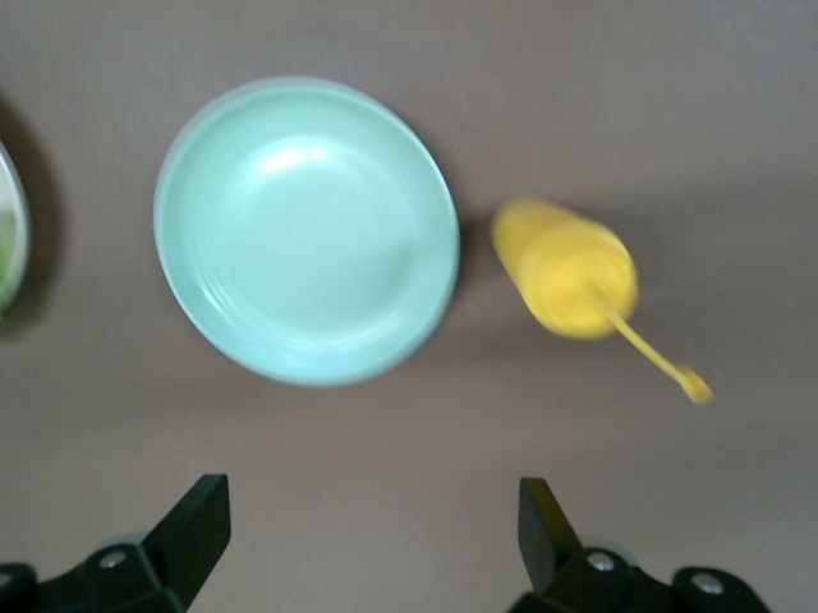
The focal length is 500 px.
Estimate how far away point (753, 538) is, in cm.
42.1
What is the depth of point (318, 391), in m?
0.39
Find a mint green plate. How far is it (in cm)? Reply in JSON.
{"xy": [304, 222], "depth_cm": 33.9}
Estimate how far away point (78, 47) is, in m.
0.31
